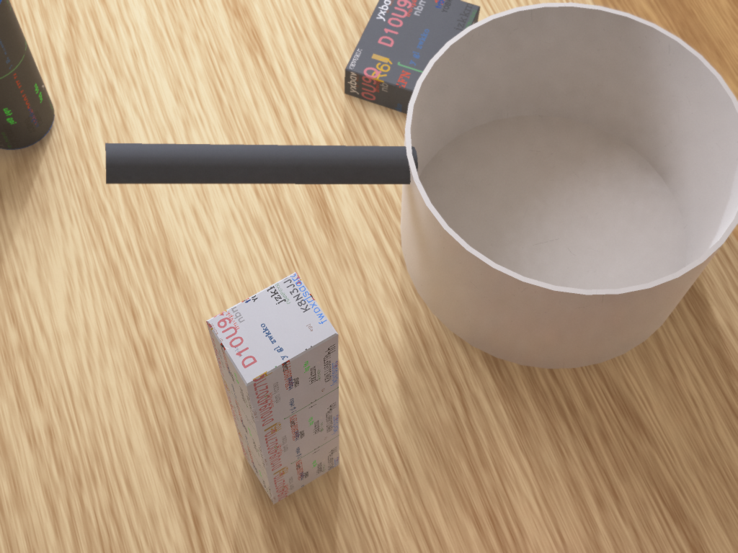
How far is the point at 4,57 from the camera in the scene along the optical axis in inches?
25.61

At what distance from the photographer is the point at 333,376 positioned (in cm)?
50.0

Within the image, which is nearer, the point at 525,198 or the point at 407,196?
the point at 407,196

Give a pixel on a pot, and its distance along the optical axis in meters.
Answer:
(532, 179), 0.725 meters

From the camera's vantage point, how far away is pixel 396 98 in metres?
0.739

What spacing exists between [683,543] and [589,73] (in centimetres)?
30.5

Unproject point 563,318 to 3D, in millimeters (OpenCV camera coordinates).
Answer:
(110, 24, 594)

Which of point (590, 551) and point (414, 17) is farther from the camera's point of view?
point (414, 17)

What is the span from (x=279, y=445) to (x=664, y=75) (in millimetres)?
341

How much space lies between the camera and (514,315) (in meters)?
0.606

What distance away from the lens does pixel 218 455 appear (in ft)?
2.090

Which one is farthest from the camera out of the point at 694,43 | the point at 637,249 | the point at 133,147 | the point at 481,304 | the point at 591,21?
the point at 694,43

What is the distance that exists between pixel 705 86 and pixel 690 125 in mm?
37

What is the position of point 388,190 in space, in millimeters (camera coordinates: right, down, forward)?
(14, -59, 723)

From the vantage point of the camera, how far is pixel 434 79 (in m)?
0.645

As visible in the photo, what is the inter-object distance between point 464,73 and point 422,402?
211 mm

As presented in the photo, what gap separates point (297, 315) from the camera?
46.1 centimetres

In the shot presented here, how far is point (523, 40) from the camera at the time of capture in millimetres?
674
